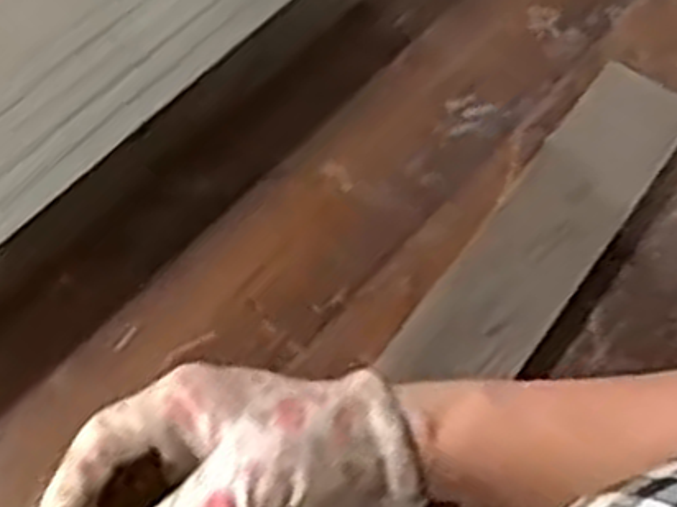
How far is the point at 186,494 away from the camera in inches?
18.15

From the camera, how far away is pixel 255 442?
0.463 m

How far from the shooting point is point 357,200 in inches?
28.80

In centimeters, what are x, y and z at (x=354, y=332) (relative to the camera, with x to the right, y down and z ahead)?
(0.7, 4.3, 68.8)

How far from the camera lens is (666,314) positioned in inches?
27.91

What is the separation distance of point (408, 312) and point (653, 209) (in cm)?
15.6

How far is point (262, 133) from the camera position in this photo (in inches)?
29.24

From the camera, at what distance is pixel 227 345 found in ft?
2.215

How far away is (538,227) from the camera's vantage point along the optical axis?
2.367 feet

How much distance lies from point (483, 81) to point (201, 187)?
0.193 metres

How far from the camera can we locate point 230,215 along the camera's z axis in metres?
0.724

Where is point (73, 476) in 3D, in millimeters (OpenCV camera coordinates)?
(-102, 86, 467)

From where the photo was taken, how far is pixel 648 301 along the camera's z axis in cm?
71.2

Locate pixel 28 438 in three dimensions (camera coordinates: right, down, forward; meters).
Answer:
(-0.162, 0.098, 0.636)
